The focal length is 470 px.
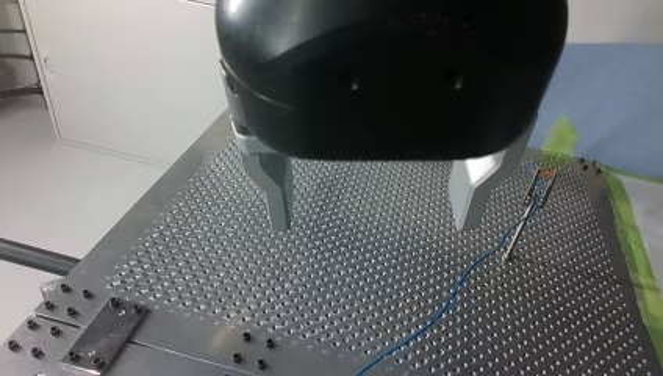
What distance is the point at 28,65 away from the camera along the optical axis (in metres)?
2.070

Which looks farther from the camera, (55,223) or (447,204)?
(55,223)

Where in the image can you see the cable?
[452,295]

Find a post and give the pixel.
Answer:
(523, 218)

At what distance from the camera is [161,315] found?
598 millimetres

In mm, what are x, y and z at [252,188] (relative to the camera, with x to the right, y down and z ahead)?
(-147, -24, 824)

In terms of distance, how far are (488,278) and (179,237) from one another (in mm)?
471

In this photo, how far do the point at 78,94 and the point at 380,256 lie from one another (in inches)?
63.69

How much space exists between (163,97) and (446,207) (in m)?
1.301

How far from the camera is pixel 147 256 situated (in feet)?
2.211

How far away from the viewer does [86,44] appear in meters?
1.704

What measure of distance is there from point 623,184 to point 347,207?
61.1 centimetres

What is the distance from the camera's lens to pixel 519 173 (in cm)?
98.0

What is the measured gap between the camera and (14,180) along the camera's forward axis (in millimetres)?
1805

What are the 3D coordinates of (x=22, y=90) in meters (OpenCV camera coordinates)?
(-1.400, -0.502, 2.119)

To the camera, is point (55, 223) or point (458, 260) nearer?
point (458, 260)

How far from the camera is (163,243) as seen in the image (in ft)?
2.290

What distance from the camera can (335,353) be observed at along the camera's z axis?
23.03 inches

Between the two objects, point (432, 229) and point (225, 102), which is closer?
point (432, 229)
